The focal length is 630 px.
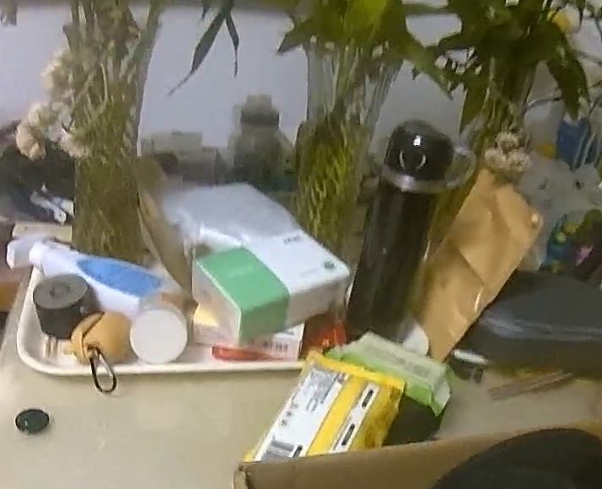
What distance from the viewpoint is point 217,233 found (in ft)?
2.25

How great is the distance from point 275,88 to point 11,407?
0.84 m

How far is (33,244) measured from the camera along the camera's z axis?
2.284ft

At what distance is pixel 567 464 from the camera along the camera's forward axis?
26.0cm

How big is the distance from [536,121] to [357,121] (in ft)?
2.53

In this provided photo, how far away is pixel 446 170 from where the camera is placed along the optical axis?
23.14 inches

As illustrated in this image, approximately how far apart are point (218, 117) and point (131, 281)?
0.63 meters

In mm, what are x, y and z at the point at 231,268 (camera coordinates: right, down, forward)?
(-67, 22, 606)

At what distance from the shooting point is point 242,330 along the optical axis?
572 millimetres

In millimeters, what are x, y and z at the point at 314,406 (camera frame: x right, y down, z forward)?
(10, 127, 481)

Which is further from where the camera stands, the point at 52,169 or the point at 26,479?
the point at 52,169

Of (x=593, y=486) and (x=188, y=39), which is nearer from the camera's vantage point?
(x=593, y=486)

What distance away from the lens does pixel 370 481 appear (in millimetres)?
286

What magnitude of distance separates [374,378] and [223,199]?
1.105 feet

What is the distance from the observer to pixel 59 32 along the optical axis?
108.6cm

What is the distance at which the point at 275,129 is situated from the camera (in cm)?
108.2
